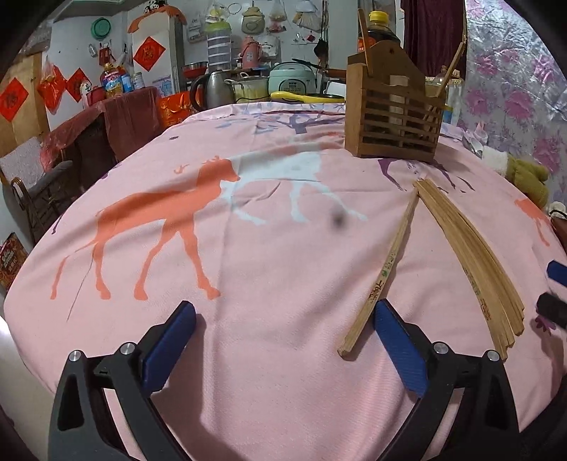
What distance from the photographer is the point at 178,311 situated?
0.095 meters

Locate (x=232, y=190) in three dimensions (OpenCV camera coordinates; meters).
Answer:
(-0.052, -0.051, 0.209)

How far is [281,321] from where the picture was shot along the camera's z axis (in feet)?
0.356

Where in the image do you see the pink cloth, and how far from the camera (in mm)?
(248, 266), 137 mm

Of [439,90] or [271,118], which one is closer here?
[439,90]

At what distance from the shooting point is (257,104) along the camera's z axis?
53.7 centimetres

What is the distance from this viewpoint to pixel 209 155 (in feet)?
0.932

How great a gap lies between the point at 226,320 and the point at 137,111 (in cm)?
198.6

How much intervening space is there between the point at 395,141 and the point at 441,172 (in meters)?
0.085

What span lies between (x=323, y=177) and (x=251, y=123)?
30.2 centimetres

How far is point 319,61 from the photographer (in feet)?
5.661

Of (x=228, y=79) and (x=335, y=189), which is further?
(x=228, y=79)

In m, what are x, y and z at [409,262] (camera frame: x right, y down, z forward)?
(0.088, 0.015, 0.136)

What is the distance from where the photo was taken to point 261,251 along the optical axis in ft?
0.482

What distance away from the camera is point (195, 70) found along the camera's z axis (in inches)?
56.75

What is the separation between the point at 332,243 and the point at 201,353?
0.360 ft

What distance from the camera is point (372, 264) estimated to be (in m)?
0.136
